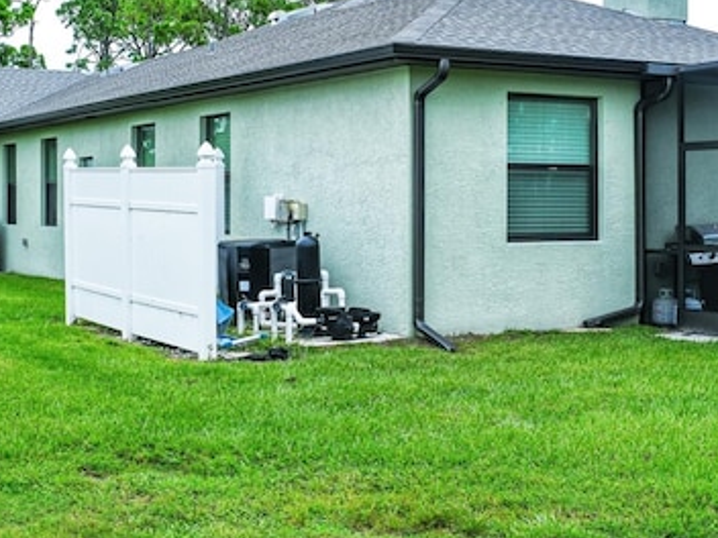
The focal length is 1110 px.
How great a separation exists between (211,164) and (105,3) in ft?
121

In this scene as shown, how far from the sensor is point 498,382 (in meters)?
7.55

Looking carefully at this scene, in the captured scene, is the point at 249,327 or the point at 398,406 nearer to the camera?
the point at 398,406

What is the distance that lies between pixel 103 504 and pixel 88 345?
15.6 feet

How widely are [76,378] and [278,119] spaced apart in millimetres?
4502

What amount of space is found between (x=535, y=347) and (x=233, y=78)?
4.49 metres

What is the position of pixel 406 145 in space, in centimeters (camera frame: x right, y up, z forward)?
(41, 106, 956)

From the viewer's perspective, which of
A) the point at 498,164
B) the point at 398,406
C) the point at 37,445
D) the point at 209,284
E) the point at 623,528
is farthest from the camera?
the point at 498,164

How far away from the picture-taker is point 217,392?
711 cm

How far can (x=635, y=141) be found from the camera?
10.9 metres

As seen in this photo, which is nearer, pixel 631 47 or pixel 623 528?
pixel 623 528

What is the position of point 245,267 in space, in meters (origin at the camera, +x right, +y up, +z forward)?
(-1.05, 0.01, 10.24)

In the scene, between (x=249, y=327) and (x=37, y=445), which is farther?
(x=249, y=327)

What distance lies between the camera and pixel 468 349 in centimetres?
913

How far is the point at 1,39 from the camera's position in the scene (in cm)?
4328

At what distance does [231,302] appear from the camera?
1041 cm

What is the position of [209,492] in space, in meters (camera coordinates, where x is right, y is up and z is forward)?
(-0.66, -0.98, 4.85)

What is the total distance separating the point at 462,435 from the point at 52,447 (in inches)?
83.7

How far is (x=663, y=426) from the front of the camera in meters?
6.13

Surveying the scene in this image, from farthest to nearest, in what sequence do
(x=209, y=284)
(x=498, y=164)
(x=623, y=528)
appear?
(x=498, y=164)
(x=209, y=284)
(x=623, y=528)

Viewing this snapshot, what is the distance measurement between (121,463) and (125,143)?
9933 millimetres

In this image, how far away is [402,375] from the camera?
7.69m

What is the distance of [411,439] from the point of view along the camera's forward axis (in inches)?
229
